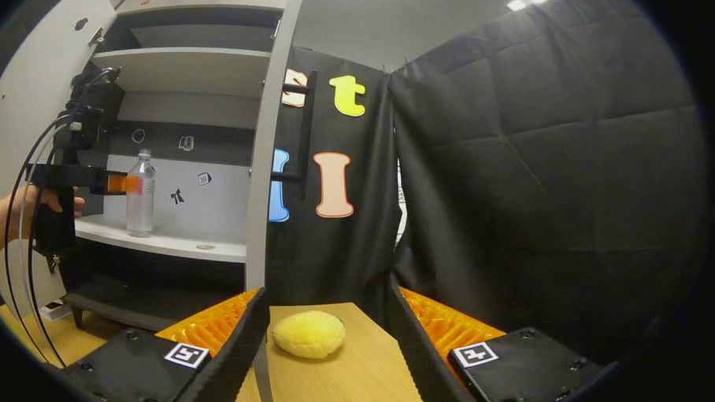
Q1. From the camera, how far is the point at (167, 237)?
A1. 420 mm

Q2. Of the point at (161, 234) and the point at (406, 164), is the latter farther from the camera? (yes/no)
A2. Yes

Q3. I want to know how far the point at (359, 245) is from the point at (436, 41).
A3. 1559 mm

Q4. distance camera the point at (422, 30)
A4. 1302 mm

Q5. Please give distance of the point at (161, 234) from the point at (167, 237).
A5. 41 mm

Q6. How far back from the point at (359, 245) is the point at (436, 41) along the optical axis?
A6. 271 mm

